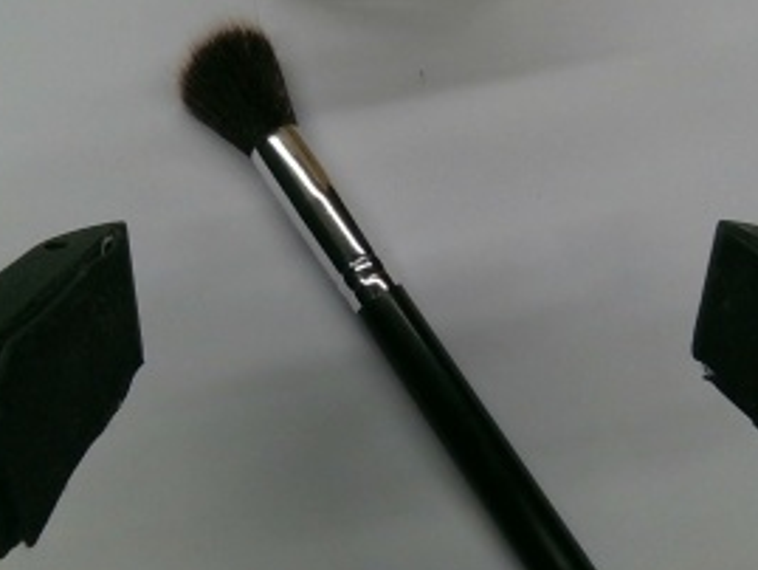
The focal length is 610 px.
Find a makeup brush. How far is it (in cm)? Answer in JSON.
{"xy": [232, 83], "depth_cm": 15.2}
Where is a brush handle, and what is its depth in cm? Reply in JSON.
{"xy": [539, 534], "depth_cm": 11.9}
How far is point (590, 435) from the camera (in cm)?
13.0
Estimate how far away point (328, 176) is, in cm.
14.8
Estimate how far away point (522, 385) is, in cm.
13.4
